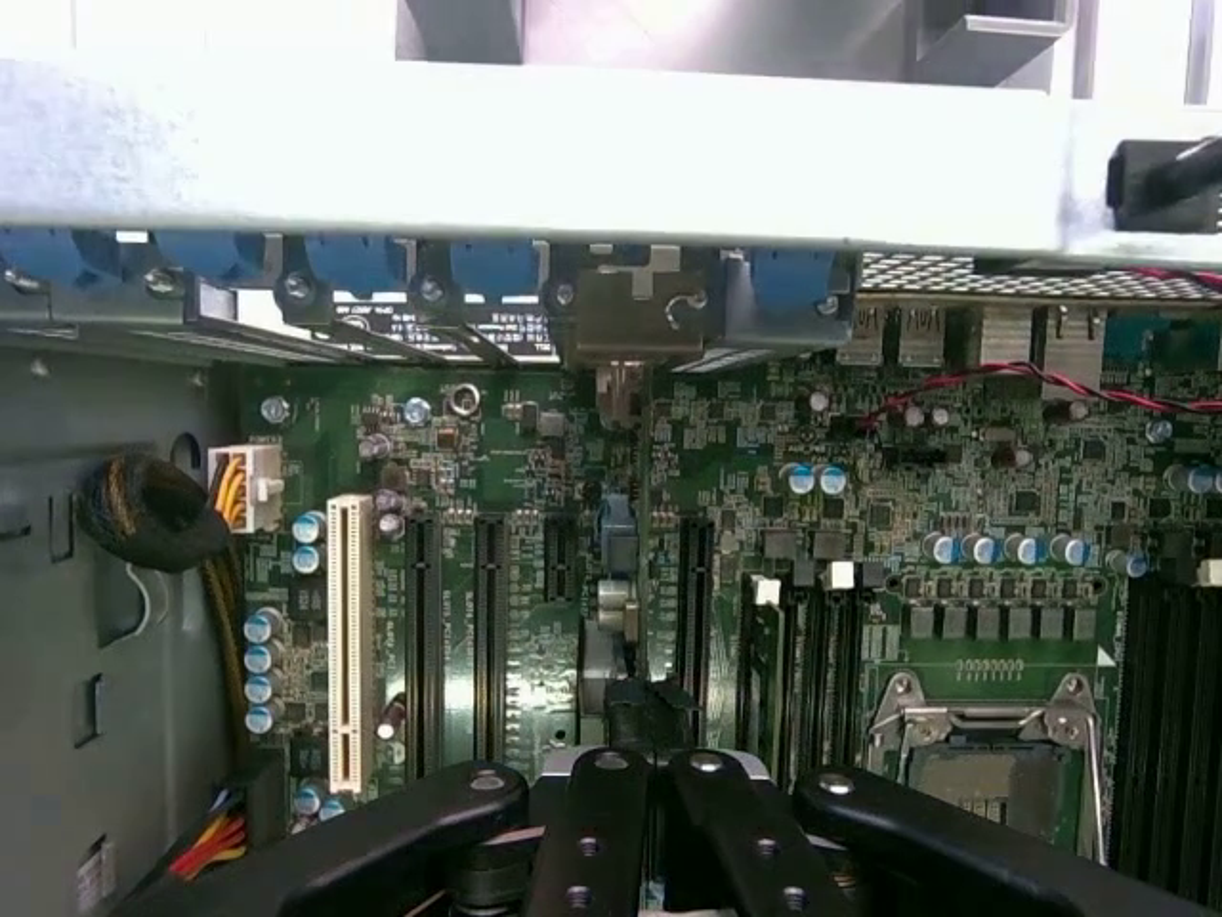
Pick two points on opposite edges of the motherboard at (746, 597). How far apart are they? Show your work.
Physical size ≈ 27.2 cm
Edges: (248, 577), (1124, 613)
Size in the image = √((1124 - 248)² + (613 - 577)²) = 877 px
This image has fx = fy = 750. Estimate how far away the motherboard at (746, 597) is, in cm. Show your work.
Distance = focal length × physical size / size in the image = 750 × 27.2 / 877 = 23.3 cm
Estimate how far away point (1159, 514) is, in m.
0.234
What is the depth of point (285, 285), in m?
0.112
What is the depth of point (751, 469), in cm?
22.9
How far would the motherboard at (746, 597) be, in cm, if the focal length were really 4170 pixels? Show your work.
Distance = focal length × physical size / size in the image = 4170 × 27.2 / 877 = 129.3 cm
